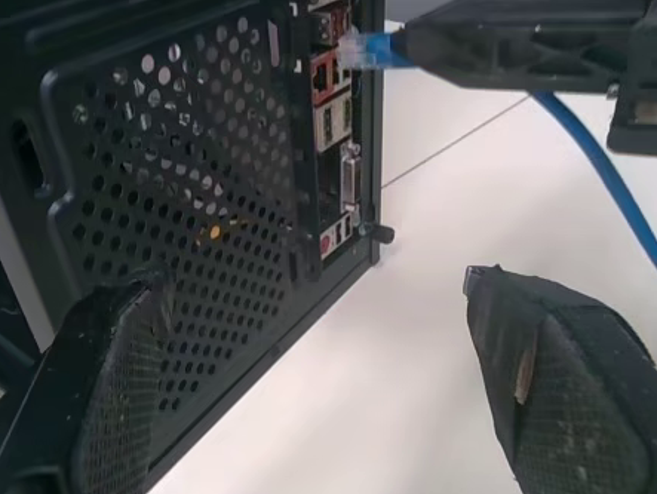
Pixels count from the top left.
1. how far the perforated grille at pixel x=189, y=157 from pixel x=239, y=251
approximately 5.0 cm
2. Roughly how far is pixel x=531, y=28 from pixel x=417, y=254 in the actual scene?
approximately 18.4 cm
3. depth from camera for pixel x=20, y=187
approximately 14.1 cm
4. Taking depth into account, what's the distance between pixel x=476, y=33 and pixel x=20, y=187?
approximately 13.7 cm
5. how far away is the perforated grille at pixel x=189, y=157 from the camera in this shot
approximately 18.6 cm
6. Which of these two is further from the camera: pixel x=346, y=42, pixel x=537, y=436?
pixel x=346, y=42
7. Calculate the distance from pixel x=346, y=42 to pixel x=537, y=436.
approximately 17.7 cm
